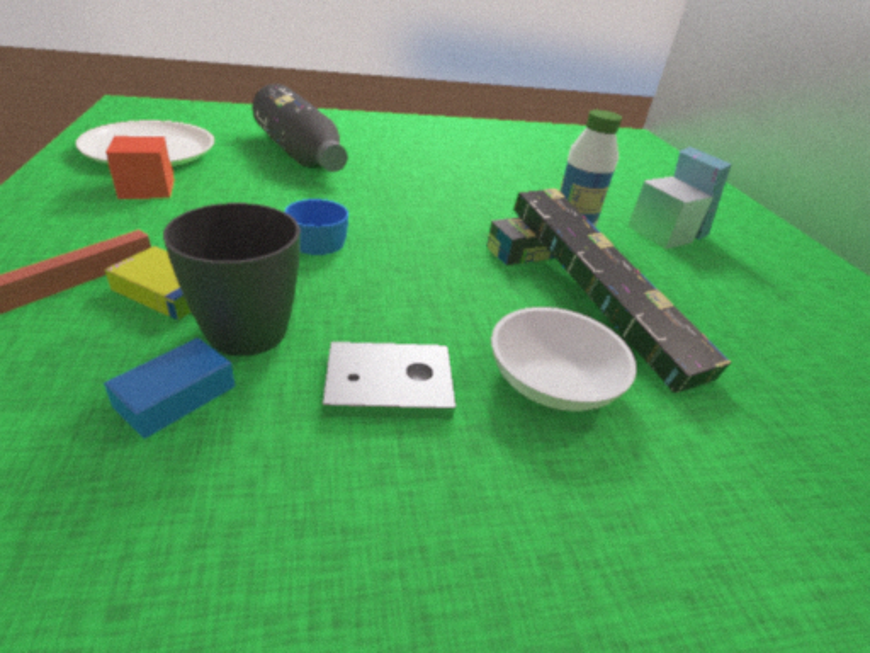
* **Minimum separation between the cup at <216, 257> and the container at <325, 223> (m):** 0.076 metres
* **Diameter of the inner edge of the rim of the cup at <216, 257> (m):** 0.073 metres
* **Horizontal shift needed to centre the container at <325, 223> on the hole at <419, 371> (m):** 0.197 metres
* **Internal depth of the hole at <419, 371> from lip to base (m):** 0.007 metres
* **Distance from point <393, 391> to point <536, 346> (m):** 0.116 metres
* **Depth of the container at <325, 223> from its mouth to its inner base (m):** 0.026 metres
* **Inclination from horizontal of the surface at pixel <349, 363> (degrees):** 0°
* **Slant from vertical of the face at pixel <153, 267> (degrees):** 90°
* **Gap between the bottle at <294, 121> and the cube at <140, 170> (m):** 0.118 metres
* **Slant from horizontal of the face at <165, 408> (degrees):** 89°
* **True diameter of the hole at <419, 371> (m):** 0.019 metres
